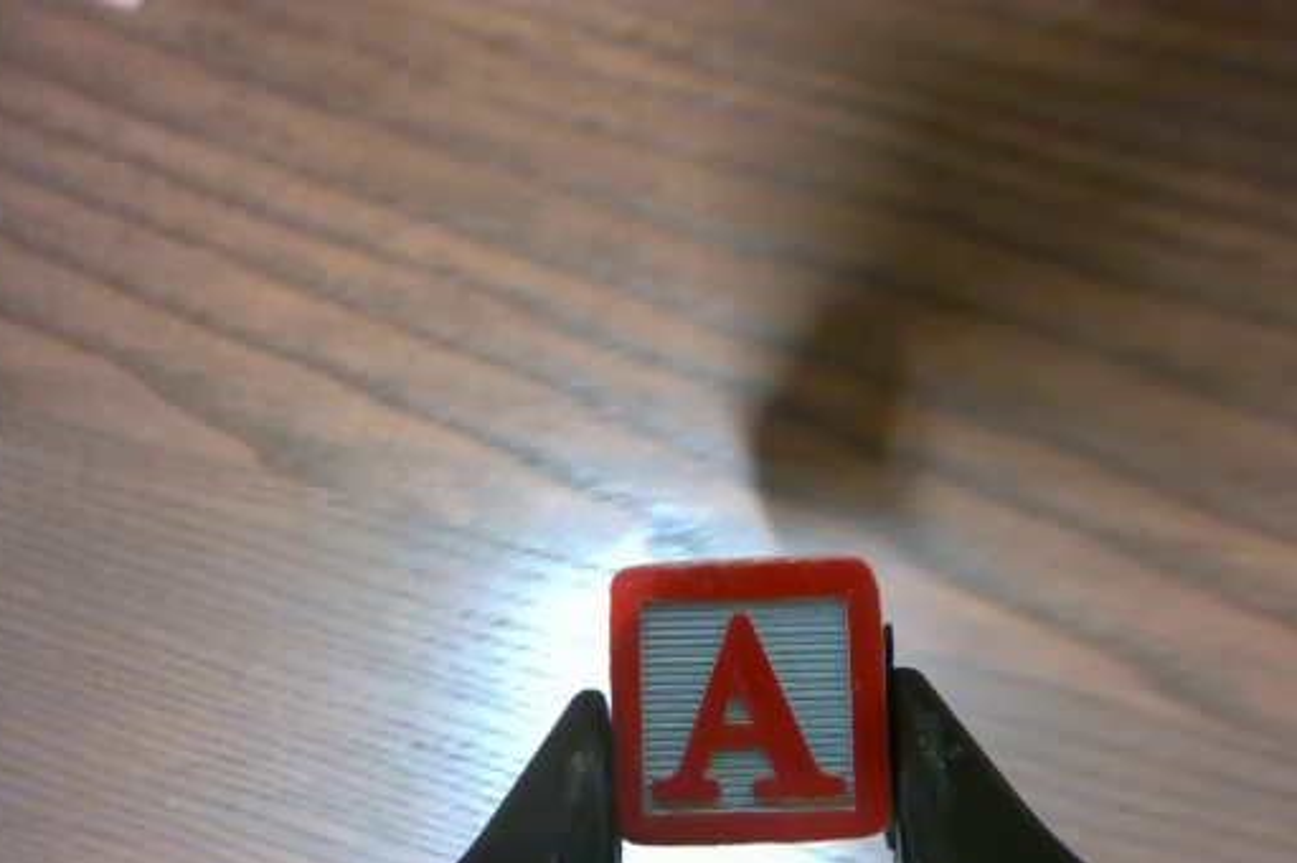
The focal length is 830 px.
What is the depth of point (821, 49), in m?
0.135
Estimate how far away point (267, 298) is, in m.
0.156
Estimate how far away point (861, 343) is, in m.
0.143
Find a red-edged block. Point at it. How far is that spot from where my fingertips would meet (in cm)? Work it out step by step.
Where the fingertips would meet: at (723, 756), depth ≈ 9.5 cm
Red-edged block: at (747, 643), depth ≈ 8.8 cm
Forward = object depth − fingertip depth = 8.8 − 9.5 = -0.7 cm
Right of the fingertips ≈ 0.3 cm
Down from the fingertips ≈ -1.5 cm
Distance = √(forward² + right² + down²) = √((-0.7)² + 0.3² + (-1.5)²) = 1.7 cm
